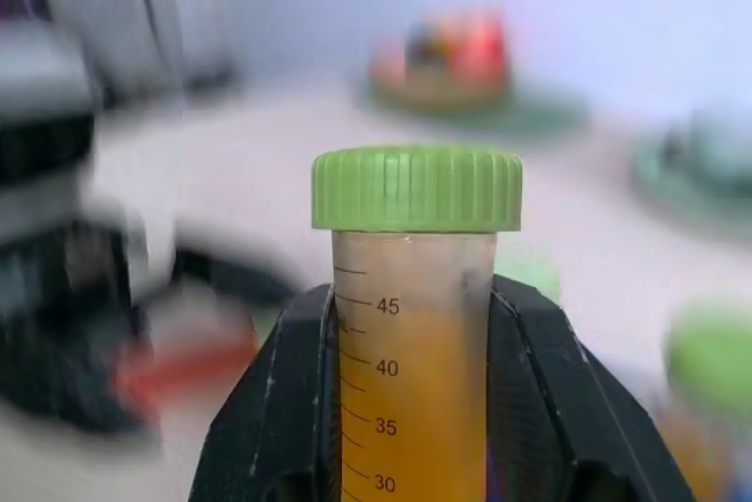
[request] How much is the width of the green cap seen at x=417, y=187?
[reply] Somewhere near 1.3cm.
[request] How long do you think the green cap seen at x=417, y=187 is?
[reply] 3.4cm end to end.
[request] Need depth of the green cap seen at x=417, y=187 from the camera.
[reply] 8.0cm from the camera.
